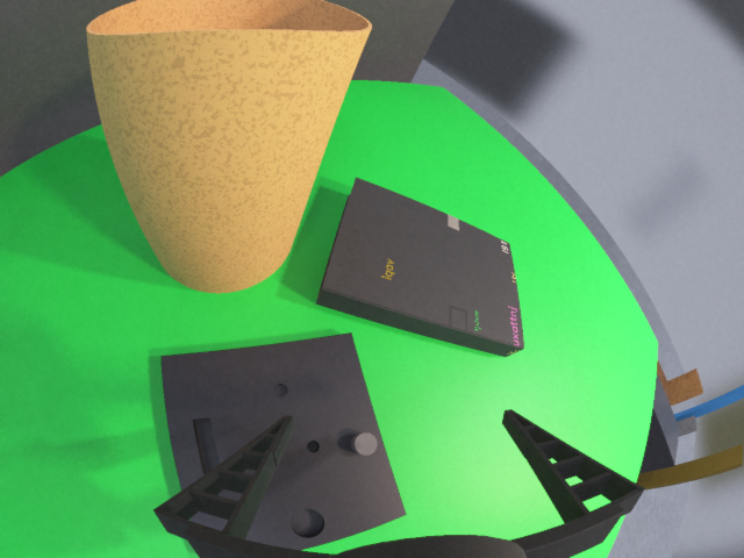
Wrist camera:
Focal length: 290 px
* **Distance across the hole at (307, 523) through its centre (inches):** 0.8
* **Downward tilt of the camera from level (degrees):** 53
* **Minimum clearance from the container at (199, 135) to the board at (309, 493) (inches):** 1.7
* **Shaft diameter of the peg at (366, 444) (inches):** 0.6
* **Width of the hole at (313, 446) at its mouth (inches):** 0.3
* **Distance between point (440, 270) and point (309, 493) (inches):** 7.4
